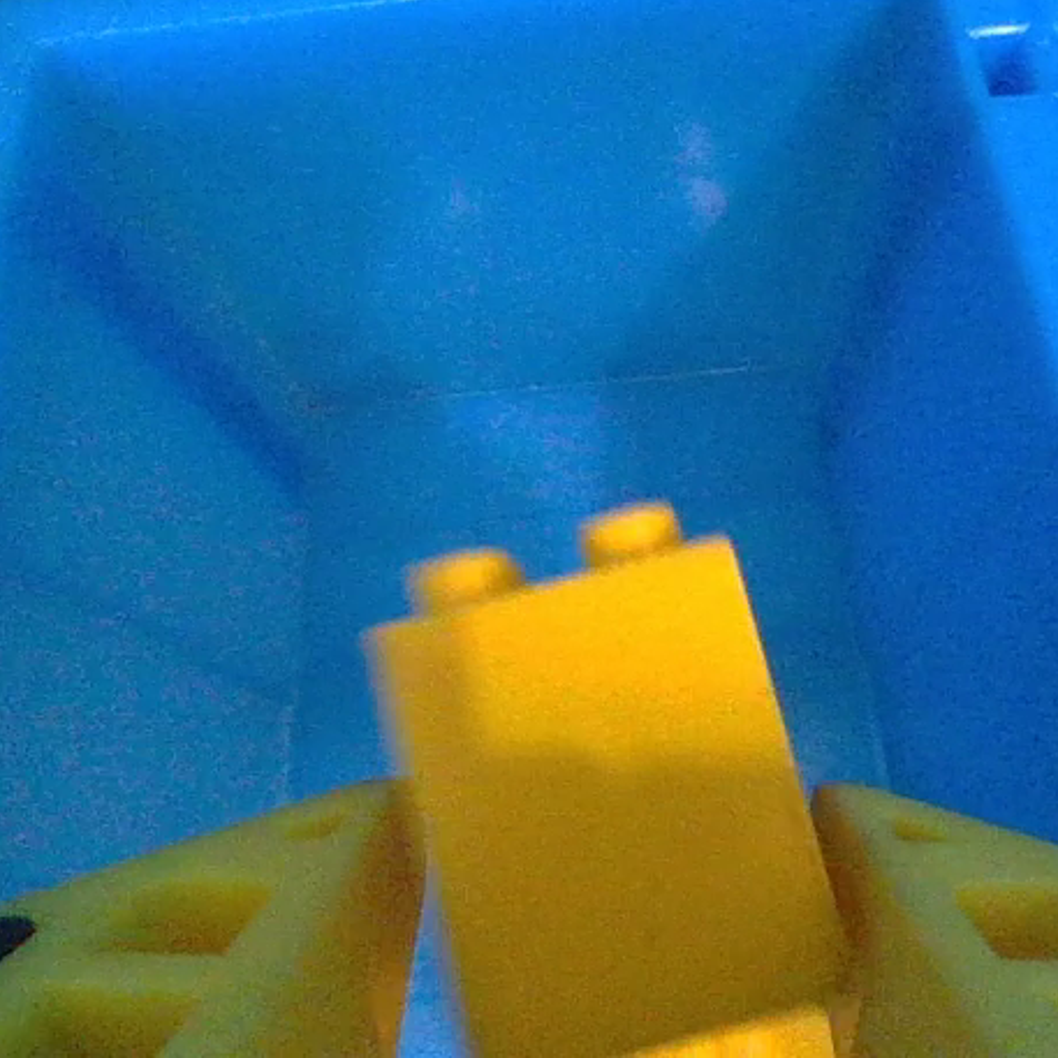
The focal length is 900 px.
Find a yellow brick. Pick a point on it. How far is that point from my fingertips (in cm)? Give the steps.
Where the fingertips would meet: at (611, 832), depth ≈ 9.3 cm
Yellow brick: at (596, 746), depth ≈ 8.1 cm
Ahead = object depth - fingertip depth = 8.1 - 9.3 = -1.2 cm
Right of the fingertips ≈ -0.2 cm
Down from the fingertips ≈ -1.2 cm
Straight-line distance = √(ahead² + right² + down²) = √((-1.2)² + (-0.2)² + (-1.2)²) = 1.7 cm
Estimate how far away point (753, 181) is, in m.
0.161
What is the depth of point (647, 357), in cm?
21.0
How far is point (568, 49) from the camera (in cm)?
13.7
